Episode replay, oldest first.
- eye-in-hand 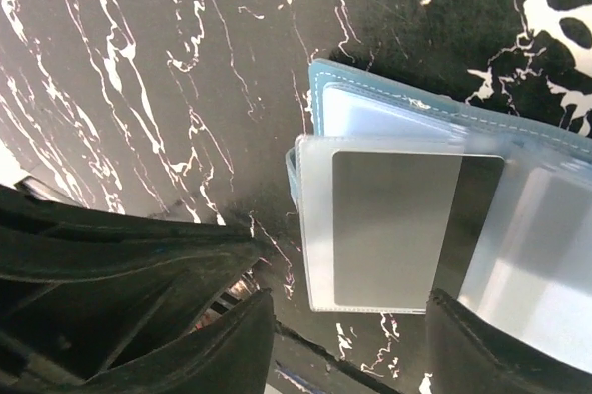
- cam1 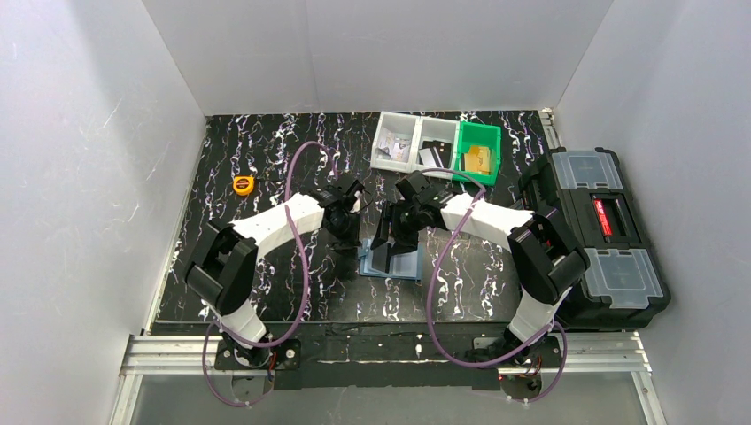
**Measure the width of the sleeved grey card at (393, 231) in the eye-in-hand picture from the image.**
approximately 0.052 m

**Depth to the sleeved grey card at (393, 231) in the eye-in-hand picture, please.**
approximately 0.159 m

